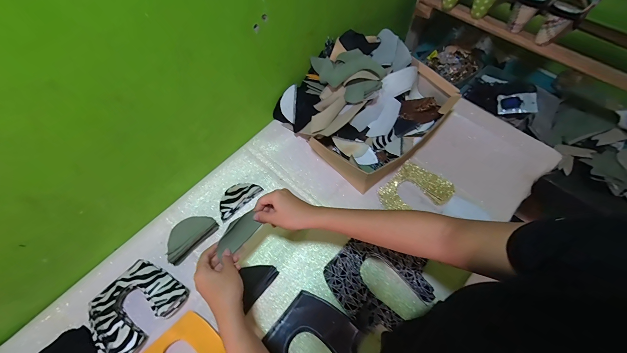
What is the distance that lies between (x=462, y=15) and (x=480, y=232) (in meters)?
0.712

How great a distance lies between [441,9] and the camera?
30.70 inches

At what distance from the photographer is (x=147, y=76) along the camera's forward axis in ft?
1.470

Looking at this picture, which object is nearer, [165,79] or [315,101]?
[165,79]

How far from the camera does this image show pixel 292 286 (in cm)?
55.6

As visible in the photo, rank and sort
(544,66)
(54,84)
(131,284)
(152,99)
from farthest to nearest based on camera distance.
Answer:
(544,66)
(131,284)
(152,99)
(54,84)

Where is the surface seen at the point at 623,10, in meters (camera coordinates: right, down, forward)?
(0.855, -0.457, 0.730)

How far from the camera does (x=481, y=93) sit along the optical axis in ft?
2.807

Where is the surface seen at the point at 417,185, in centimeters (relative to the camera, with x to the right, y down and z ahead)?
(24.9, 2.1, 63.3)

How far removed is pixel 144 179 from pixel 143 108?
0.159 meters

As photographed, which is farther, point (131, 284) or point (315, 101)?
point (315, 101)

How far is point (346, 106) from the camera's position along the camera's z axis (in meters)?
0.658

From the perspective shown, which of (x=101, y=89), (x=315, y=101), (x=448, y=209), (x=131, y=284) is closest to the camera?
(x=101, y=89)

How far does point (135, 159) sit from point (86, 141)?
94mm

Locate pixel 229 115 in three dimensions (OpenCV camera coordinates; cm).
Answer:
(-20.0, -14.6, 63.5)

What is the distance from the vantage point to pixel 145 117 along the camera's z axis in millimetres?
475

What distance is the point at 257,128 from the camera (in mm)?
716

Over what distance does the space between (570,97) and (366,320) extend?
3.193 feet

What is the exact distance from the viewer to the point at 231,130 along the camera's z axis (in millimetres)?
660

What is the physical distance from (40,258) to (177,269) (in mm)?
227

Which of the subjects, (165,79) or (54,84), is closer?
(54,84)

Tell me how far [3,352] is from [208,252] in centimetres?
49.3

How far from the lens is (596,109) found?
33.51 inches
